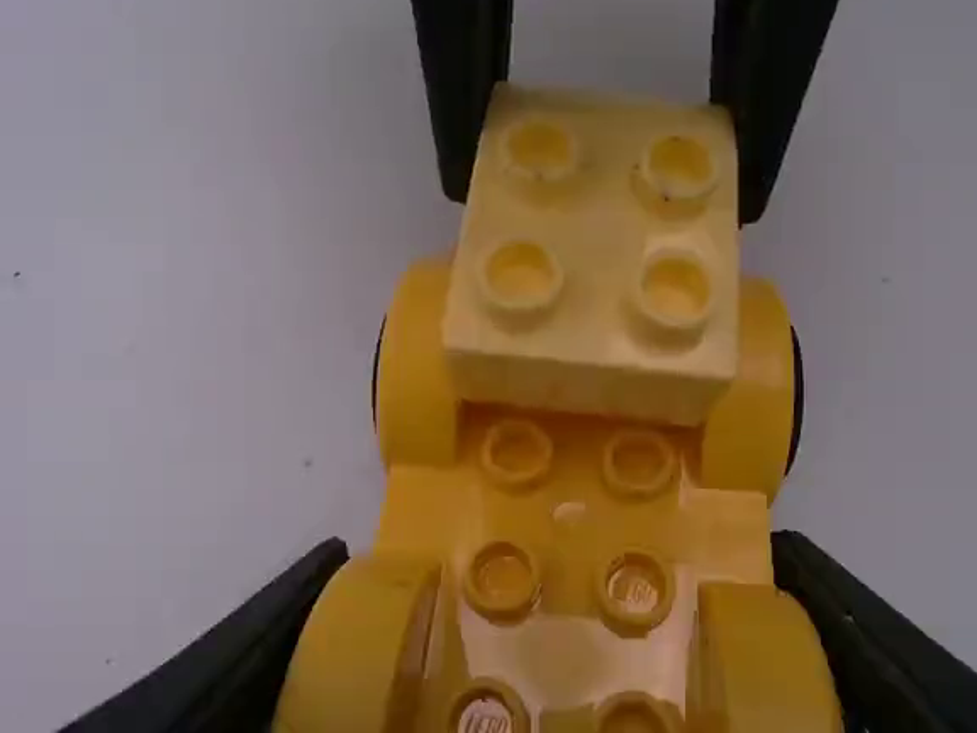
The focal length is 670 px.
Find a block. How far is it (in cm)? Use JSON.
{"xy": [594, 301], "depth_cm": 7.4}
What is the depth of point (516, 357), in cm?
7.2
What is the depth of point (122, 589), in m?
0.101
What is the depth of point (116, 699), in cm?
5.5
